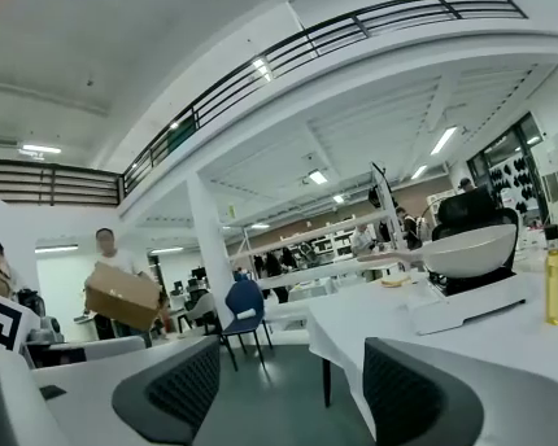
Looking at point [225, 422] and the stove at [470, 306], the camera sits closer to the stove at [470, 306].
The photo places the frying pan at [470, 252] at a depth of 0.36m.
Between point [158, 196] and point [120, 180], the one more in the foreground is point [158, 196].
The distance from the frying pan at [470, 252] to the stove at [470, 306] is 0.14m.
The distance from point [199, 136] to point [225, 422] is 3.03m.
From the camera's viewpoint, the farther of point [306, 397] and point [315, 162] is point [315, 162].
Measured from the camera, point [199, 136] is 2.46m away.
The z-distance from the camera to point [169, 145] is 3.26m.
